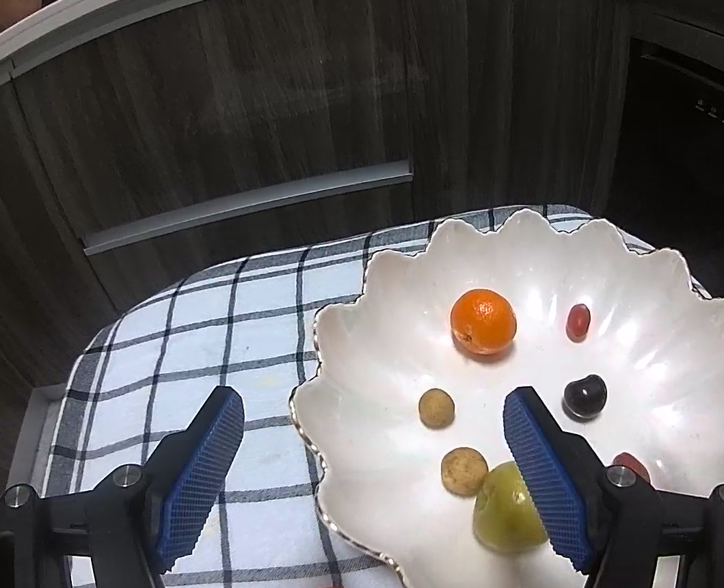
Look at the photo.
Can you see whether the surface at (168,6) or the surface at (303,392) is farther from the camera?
the surface at (168,6)
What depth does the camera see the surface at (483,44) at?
0.540 metres
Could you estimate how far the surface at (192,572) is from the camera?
0.194 metres
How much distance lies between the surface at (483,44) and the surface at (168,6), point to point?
0.462 metres
